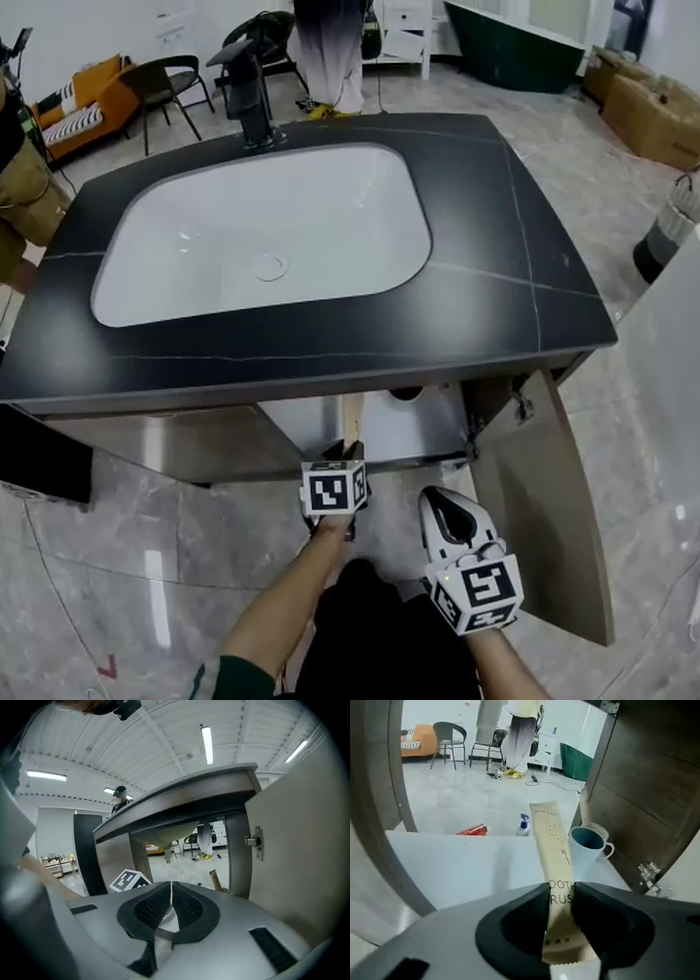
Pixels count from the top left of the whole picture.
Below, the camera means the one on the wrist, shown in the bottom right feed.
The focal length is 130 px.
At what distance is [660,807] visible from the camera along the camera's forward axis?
18.2 cm

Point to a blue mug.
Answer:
(587, 850)

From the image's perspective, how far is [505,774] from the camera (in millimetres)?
1785

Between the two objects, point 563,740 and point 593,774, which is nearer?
point 593,774

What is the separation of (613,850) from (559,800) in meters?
1.129

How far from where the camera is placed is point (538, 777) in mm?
1968

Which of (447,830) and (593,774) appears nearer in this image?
(593,774)

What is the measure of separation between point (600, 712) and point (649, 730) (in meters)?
3.675

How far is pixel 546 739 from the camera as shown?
1958 mm

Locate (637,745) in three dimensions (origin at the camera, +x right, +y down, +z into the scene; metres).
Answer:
(0.294, -0.257, 0.208)

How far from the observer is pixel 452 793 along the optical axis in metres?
1.128

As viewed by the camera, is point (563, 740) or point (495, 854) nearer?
point (495, 854)

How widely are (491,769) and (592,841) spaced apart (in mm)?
2130

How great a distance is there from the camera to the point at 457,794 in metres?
1.126

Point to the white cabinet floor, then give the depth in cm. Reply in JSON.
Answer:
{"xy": [453, 861], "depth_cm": 31.2}

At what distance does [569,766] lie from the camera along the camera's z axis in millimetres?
2338

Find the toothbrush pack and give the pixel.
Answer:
(551, 854)

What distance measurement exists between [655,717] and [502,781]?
159.3 centimetres

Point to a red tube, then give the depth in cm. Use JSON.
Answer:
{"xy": [473, 830], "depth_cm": 66.3}

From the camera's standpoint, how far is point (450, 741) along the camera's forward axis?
1485 millimetres

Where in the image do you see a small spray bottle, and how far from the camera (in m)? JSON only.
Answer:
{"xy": [523, 825], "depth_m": 0.552}

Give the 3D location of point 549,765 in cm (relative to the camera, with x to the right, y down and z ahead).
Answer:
(44.3, -151.5, 232.8)
